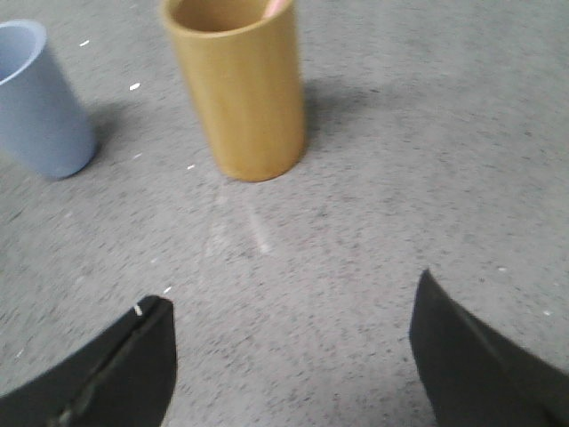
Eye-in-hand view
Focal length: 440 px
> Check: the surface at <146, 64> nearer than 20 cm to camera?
No
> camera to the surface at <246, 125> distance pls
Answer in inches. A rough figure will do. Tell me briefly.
The z-distance from the camera to the surface at <246, 125> is 12 in.
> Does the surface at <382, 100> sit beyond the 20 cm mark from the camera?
Yes
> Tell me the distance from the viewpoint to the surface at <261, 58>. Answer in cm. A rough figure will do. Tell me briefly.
Along the camera's viewing axis, the surface at <261, 58> is 26 cm out.
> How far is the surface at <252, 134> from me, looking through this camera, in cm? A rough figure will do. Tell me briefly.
Seen from the camera, the surface at <252, 134> lies at a depth of 30 cm.
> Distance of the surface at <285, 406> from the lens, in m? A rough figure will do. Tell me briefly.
The surface at <285, 406> has a depth from the camera of 0.25 m.
